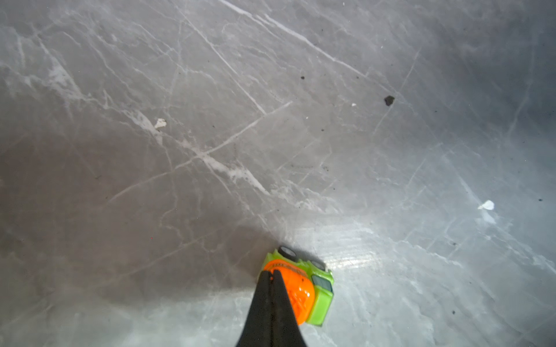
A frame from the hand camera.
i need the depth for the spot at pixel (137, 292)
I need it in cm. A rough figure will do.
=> The estimated depth of the spot at pixel (137, 292) from the camera is 13 centimeters.
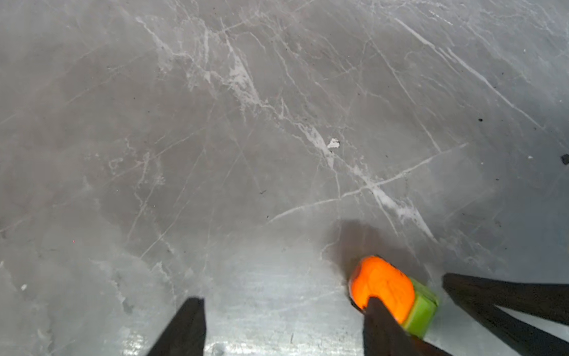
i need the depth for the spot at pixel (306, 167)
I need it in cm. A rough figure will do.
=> The estimated depth of the spot at pixel (306, 167) from the camera is 21 centimeters.
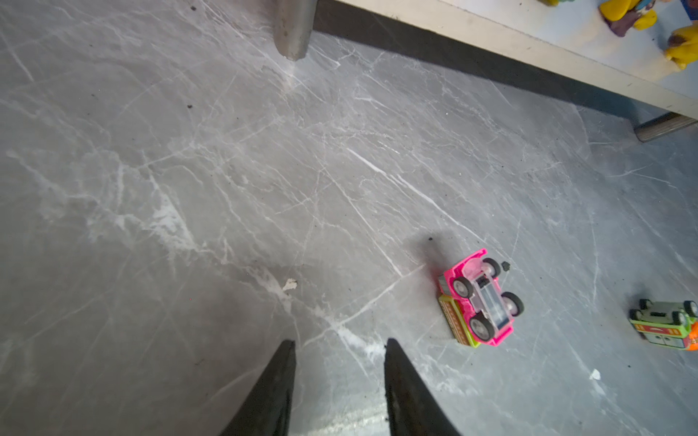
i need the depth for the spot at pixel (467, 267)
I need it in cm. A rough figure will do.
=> The estimated depth of the spot at pixel (467, 267) from the camera is 14 centimeters.
